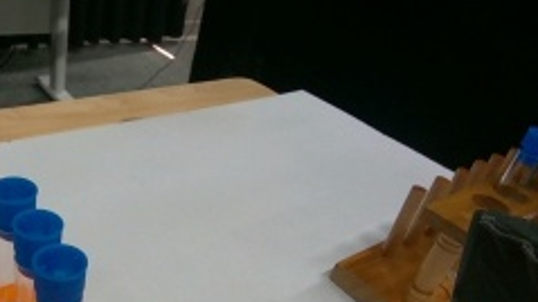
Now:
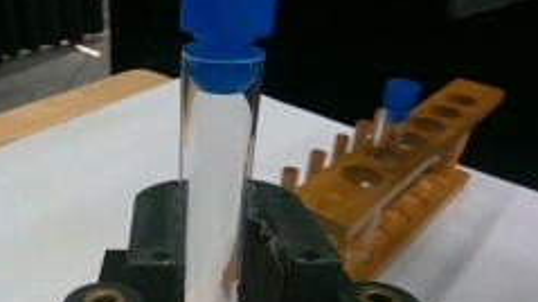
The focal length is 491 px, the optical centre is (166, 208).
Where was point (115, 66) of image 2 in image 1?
[195, 72]
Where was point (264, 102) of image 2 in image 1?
[366, 130]
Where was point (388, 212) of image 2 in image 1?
hidden
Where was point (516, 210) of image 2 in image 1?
out of view
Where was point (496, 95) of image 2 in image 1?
out of view
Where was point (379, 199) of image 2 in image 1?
hidden
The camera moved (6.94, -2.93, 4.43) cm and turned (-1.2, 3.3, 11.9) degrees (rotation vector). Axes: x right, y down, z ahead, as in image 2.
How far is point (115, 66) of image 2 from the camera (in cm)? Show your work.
Match in image 1: (195, 72)
Lens distortion: small
Corrected for the turn = (195, 72) rotated by (1.2, -3.3, -11.9) degrees = (137, 61)
Shift in x = 137 - 115 = 22 px
Pixels from centre = 137 - 166 = -29 px
Depth = (focal length · move right - pixels from centre · move ahead) / shift = (491 · 6.94 - (-29) · 4.43) / 22 = (3407.54 - (-128.47)) / 22 = 3536.01 / 22 = 160.7 cm
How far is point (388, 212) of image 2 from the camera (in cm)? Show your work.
Match in image 1: hidden, so can't triangulate
Estimated depth ≈ 35.2 cm
